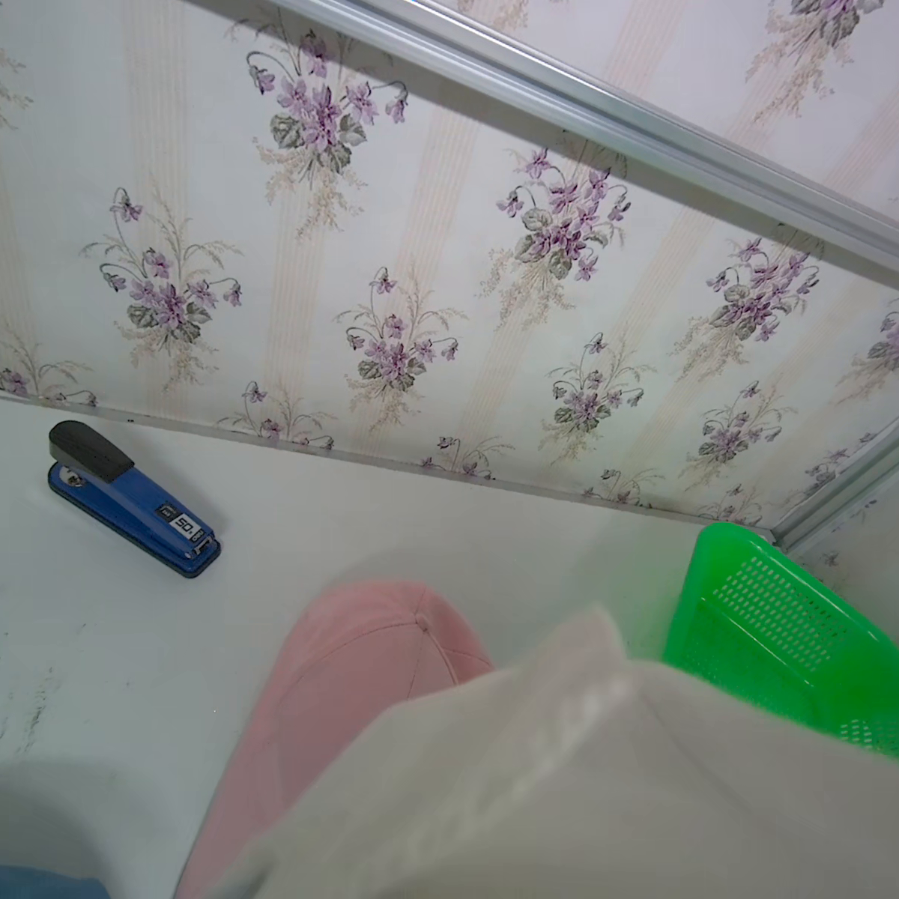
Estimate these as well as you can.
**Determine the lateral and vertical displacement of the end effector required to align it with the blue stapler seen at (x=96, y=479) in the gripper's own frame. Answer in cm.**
To center the blue stapler seen at (x=96, y=479) on the tool axis, the gripper moves 30.6 cm left and 11.8 cm down.

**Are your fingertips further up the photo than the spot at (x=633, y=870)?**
Yes.

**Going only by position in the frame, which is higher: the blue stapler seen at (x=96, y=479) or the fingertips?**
The blue stapler seen at (x=96, y=479) is higher in the frame.

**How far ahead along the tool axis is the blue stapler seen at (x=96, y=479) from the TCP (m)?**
Ignoring sideways offset, the blue stapler seen at (x=96, y=479) is ahead of the fingertips along the approach axis by 0.286 m.

